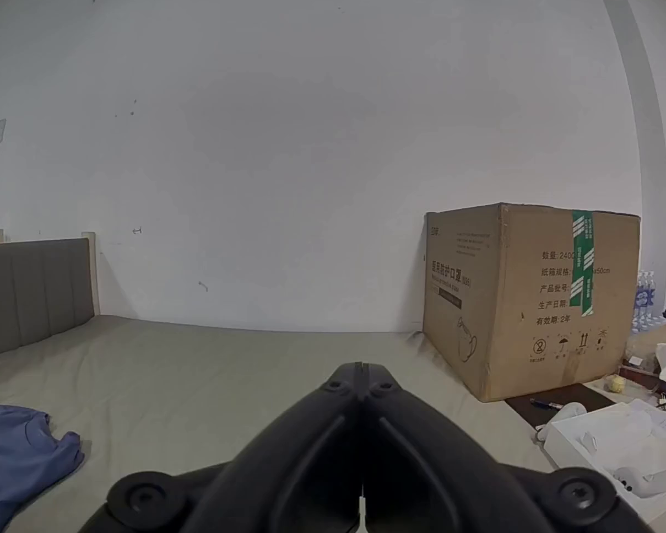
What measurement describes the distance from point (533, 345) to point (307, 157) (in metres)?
1.037

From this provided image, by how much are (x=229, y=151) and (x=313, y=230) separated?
48.6cm

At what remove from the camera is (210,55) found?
45.12 inches

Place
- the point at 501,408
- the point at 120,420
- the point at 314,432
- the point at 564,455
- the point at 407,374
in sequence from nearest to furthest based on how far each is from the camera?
1. the point at 314,432
2. the point at 564,455
3. the point at 120,420
4. the point at 501,408
5. the point at 407,374

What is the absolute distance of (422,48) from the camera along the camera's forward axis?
3.751ft

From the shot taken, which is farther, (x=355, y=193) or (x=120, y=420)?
(x=355, y=193)

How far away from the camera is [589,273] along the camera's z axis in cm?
64.1

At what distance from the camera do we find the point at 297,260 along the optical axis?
1.261 metres

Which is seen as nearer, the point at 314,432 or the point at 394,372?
the point at 314,432

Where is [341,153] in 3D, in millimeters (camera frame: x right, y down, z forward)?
(30, -454, 1210)

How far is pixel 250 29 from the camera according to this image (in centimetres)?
113.2

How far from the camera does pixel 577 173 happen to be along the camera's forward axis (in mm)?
1211

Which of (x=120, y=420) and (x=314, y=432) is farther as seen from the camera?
(x=120, y=420)

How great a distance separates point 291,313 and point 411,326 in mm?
506

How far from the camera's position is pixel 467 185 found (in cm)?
122.2

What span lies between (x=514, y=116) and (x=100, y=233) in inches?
79.94

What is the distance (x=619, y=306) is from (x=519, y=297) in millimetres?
391

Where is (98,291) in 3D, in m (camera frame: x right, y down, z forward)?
(-1.146, 0.148, 1.267)

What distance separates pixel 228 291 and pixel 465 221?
95.4cm

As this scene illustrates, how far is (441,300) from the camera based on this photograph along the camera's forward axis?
104.7cm

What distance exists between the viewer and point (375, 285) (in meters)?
1.275

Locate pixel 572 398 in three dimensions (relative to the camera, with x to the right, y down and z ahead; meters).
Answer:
(0.607, 0.364, 0.615)

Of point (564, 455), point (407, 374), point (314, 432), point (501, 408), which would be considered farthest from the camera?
point (407, 374)
